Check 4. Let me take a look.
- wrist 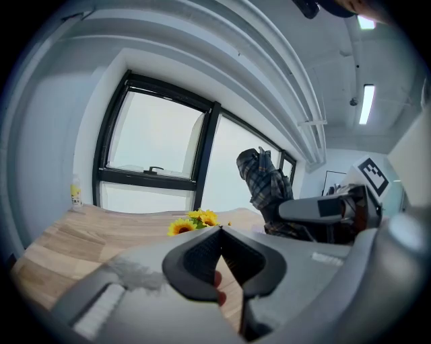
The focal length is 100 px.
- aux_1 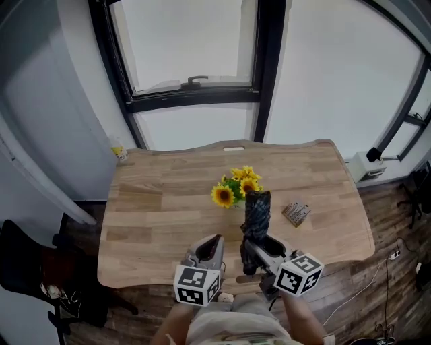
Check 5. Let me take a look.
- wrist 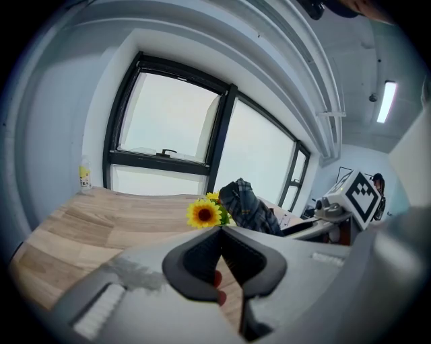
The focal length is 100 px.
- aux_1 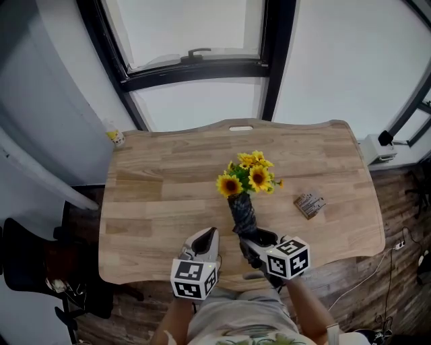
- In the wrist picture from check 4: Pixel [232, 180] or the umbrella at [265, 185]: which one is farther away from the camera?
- Pixel [232, 180]
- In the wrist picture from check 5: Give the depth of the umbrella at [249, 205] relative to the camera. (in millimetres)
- 152 millimetres
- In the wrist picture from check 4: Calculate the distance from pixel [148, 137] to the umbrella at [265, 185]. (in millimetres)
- 957 millimetres
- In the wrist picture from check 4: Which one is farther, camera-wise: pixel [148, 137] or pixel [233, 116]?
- Pixel [233, 116]
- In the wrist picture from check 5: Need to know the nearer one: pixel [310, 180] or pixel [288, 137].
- Pixel [288, 137]
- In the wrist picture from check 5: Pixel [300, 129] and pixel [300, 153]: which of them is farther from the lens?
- Pixel [300, 153]
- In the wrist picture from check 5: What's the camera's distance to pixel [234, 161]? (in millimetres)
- 1078 millimetres
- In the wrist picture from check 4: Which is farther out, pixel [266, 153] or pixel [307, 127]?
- Pixel [307, 127]
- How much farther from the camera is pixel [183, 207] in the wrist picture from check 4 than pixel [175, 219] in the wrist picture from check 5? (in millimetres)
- 578 millimetres
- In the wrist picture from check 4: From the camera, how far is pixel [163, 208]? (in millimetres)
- 860 millimetres
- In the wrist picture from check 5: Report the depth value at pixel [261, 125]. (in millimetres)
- 1145 millimetres
